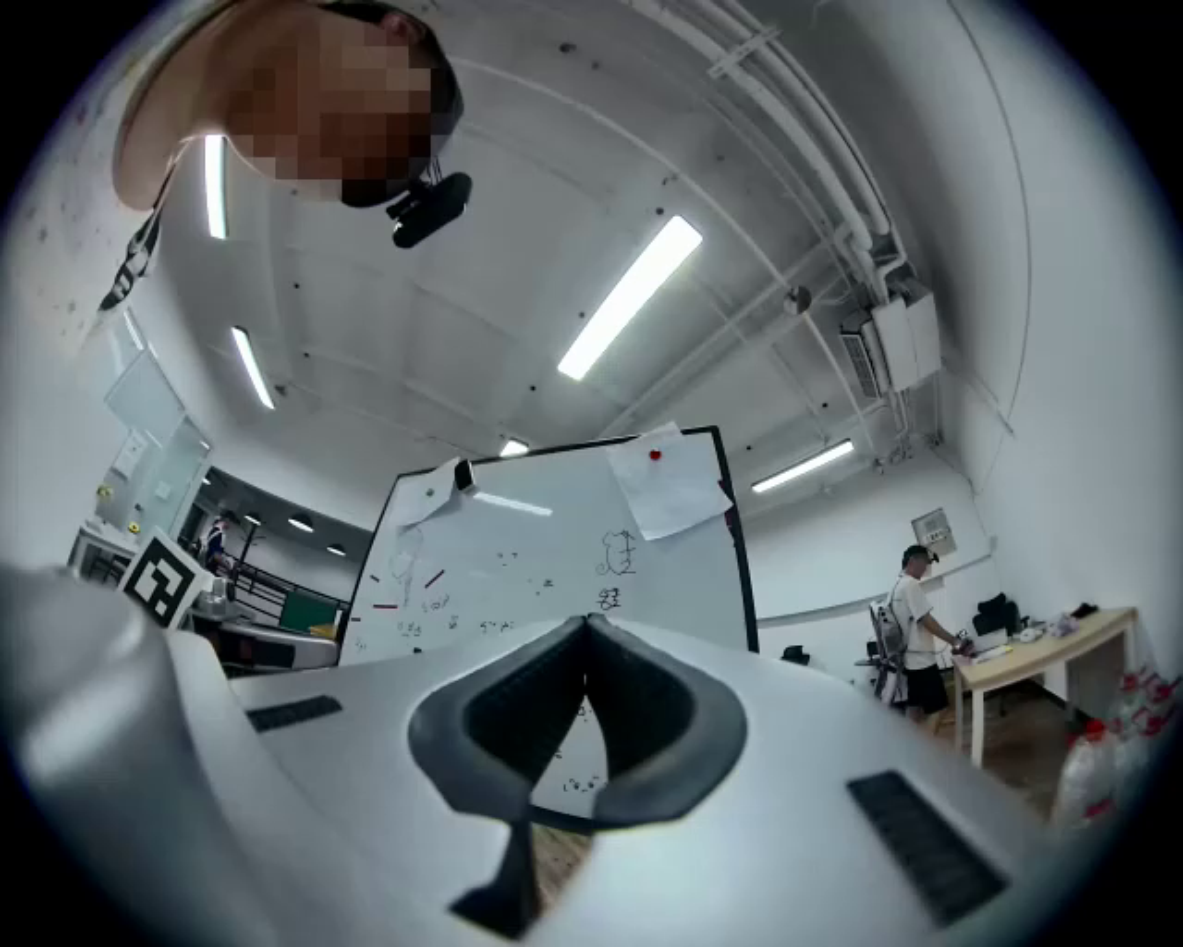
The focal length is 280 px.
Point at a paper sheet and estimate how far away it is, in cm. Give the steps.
Position in the image: (671, 491)
Edges: (627, 498), (701, 464)
Span in the image = sqrt((701 - 627)**2 + (498 - 464)**2) = 81 px
Real span ~ 20.2 cm
Distance from the camera = focal length * real span / span in the image = 280 * 20.2 / 81 = 69.8 cm
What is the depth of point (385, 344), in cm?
270.1
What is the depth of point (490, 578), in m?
0.662
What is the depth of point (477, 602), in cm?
63.4
